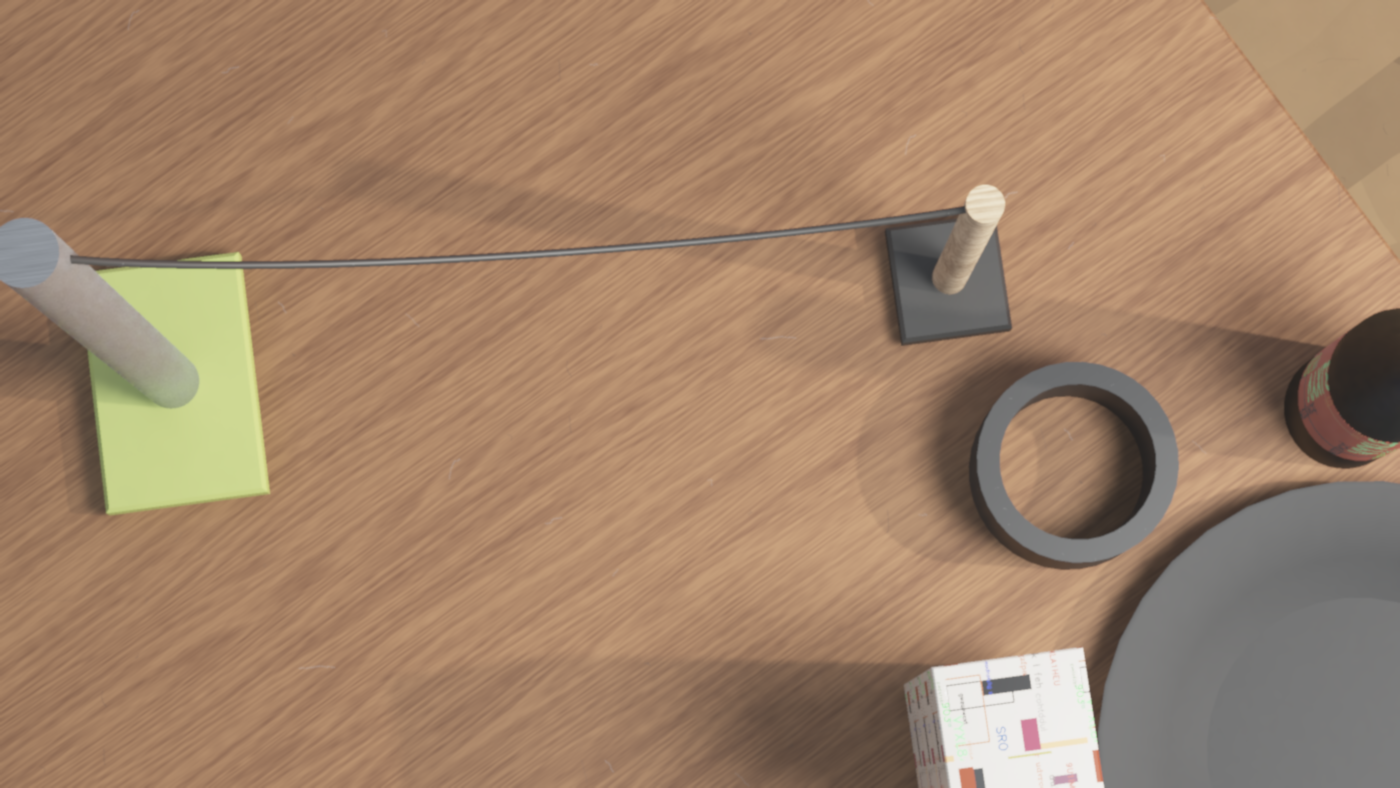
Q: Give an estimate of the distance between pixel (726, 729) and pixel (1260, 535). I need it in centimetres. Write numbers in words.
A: Twenty-eight centimetres.
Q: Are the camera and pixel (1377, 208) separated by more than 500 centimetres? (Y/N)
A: N.
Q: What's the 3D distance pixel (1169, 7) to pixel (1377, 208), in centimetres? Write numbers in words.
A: Ninety-eight centimetres.
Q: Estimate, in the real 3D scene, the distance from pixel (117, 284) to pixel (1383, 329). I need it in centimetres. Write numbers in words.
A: Sixty-two centimetres.
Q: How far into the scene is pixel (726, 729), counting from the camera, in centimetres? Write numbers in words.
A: One hundred sixty-five centimetres.
